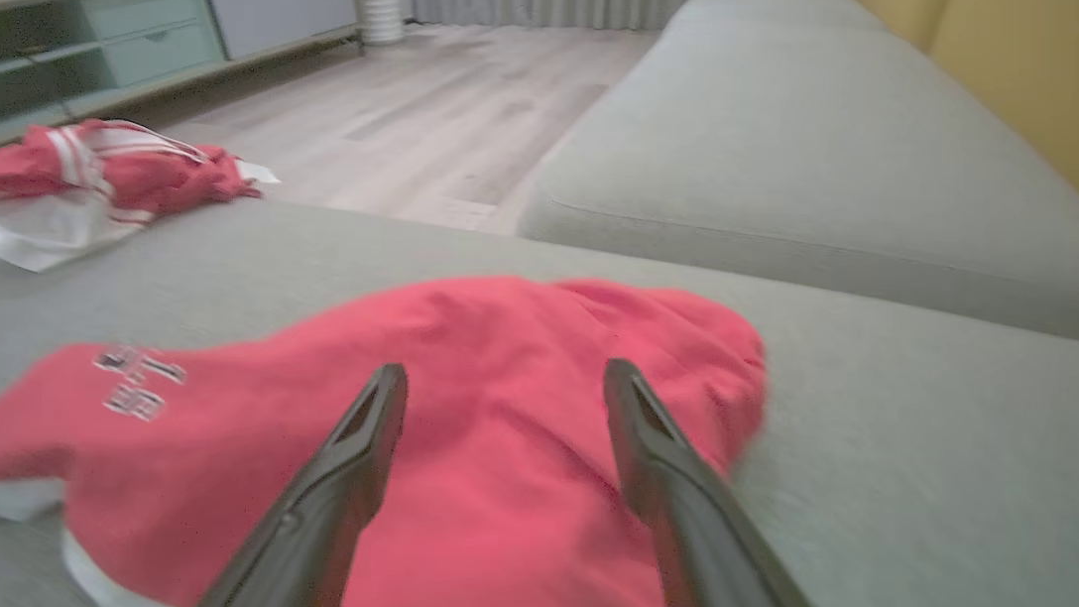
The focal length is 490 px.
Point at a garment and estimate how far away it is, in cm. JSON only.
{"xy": [67, 190], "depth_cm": 33.1}
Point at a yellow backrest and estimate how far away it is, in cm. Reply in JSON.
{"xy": [1011, 7], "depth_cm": 72.5}
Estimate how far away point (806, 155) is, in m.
0.47
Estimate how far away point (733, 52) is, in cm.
80.8
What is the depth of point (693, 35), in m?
1.01
